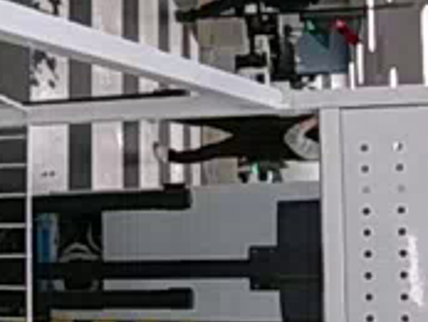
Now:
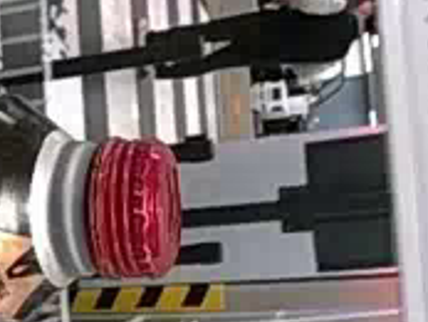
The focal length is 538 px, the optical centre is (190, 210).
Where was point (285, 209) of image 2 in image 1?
[254, 268]
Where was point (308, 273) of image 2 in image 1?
[276, 319]
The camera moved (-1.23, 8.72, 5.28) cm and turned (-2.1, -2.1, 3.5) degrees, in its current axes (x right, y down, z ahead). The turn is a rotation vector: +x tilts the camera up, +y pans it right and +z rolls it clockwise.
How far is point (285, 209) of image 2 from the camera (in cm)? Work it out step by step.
Match in image 1: (254, 268)
Lens distortion: small
With the camera's turn undone = (254, 268) rotated by (2.1, 2.1, -3.5) degrees = (277, 244)
Shift in y = 244 - 209 = 35 px
Pixels from centre = 244 - 210 = 34 px
Depth = (focal length * move down - pixels from centre * move ahead) / shift = (538 * 8.72 - 34 * 5.28) / 35 = (4691.36 - 179.52) / 35 = 4511.84 / 35 = 128.9 cm
